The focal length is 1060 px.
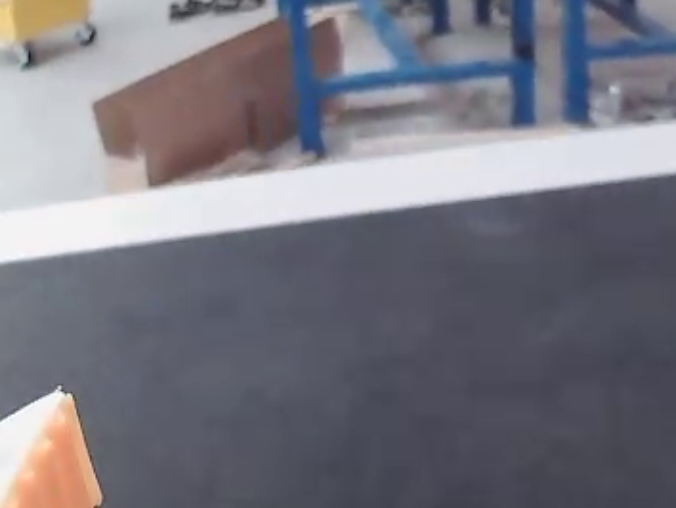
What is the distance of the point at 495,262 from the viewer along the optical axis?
84.8 centimetres

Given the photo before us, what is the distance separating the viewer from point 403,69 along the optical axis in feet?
11.14

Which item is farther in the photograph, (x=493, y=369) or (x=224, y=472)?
(x=493, y=369)

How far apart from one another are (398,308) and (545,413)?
179mm

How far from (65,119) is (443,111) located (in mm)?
1455

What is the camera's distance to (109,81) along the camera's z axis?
4.22 metres

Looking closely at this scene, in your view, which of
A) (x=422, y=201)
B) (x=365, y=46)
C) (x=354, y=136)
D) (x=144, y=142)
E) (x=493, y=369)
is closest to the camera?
(x=493, y=369)

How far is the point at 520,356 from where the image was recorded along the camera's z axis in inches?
28.18

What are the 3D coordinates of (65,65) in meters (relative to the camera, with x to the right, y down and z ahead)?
(-1.260, -0.839, 4.535)

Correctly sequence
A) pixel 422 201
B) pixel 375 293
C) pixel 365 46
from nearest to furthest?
pixel 375 293 < pixel 422 201 < pixel 365 46

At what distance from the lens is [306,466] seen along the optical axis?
2.050 ft

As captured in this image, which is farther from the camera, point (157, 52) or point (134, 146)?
point (157, 52)

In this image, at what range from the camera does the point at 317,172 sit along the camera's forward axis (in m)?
1.08

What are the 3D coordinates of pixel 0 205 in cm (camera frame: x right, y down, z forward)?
(-107.7, -15.0, 313.1)

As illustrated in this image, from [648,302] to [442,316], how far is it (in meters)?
0.15

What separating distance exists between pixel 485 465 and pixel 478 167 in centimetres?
49.8

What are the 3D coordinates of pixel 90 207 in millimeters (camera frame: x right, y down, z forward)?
(-257, -47, 1050)

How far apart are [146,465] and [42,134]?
3.26 m

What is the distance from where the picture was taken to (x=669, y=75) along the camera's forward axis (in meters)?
3.65

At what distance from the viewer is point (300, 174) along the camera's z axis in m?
1.08

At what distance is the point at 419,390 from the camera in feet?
2.26

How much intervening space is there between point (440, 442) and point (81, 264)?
42.1 cm
